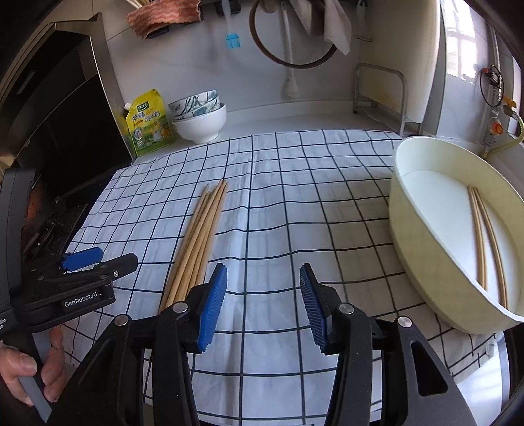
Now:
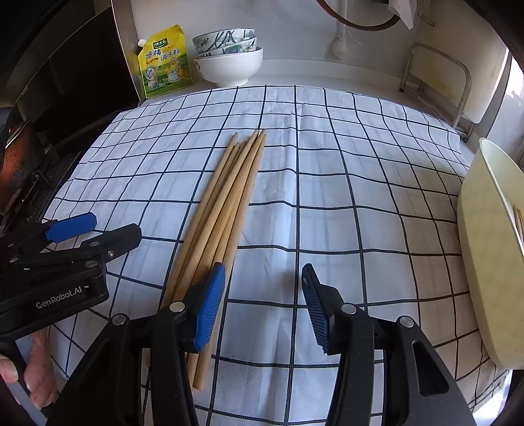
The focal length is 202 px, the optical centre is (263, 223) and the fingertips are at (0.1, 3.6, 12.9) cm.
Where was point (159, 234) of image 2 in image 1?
[158, 259]
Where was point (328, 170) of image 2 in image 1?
[271, 201]
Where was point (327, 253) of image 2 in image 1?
[266, 258]
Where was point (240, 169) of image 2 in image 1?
[209, 211]
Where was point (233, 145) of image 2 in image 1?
[205, 194]
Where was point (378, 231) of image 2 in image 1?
[306, 238]
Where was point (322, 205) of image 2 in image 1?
[264, 227]
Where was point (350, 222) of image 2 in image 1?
[283, 235]
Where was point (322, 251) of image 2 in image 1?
[263, 257]
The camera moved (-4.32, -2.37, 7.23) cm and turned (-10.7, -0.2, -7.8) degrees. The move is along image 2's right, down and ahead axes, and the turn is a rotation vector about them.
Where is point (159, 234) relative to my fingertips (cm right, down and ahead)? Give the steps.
Match in image 1: (158, 259)
Lens distortion: too large to triangulate
Depth by eye ≈ 15.1 cm
Right of the camera ≈ -8.6 cm
Down from the camera ≈ 0.9 cm
Offset = (right, down, depth) - fingertips = (-8.6, 0.9, 15.1) - (0.1, 3.6, 12.9) = (-8.7, -2.7, 2.2) cm
Between the fingers? no
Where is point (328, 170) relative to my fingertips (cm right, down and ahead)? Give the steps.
Match in image 1: (271, 201)
Lens distortion: too large to triangulate
Depth by eye ≈ 18.0 cm
Right of the camera ≈ 6.2 cm
Down from the camera ≈ -5.1 cm
Offset = (right, down, depth) - fingertips = (6.2, -5.1, 18.0) - (0.1, 3.6, 12.9) = (6.1, -8.7, 5.1) cm
Between the fingers? no
